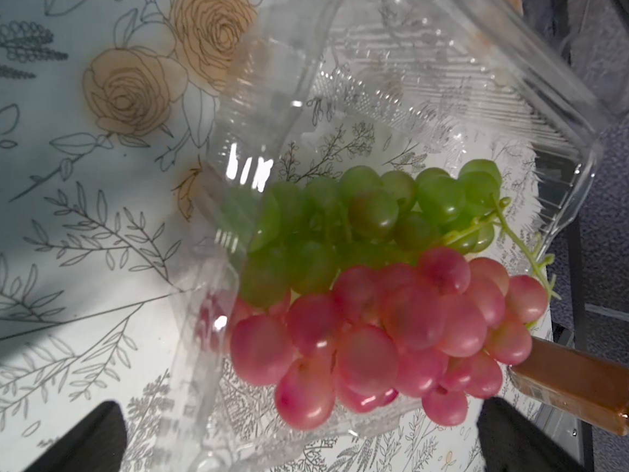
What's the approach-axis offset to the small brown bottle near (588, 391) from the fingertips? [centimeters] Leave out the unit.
14.1
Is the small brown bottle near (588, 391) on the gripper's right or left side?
right
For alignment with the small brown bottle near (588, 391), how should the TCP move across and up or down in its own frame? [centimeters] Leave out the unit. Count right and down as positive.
(24.0, 17.4)
